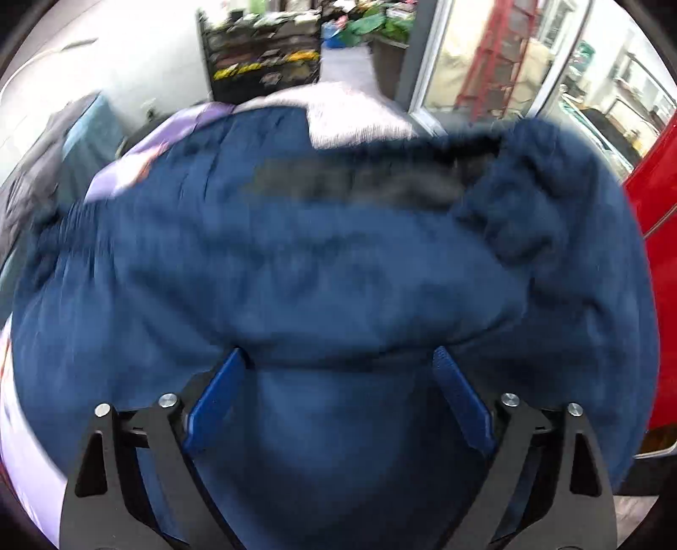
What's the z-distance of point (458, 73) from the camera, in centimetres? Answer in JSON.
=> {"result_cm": 134.4}
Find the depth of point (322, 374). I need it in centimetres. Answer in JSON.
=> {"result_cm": 10.7}
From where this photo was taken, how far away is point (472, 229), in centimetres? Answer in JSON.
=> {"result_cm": 11.9}
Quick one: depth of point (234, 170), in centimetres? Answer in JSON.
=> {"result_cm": 14.3}
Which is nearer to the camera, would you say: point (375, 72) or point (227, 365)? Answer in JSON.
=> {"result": "point (227, 365)"}
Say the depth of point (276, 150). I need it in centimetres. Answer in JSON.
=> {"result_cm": 15.7}
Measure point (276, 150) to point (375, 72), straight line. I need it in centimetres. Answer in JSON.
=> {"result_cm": 247.0}
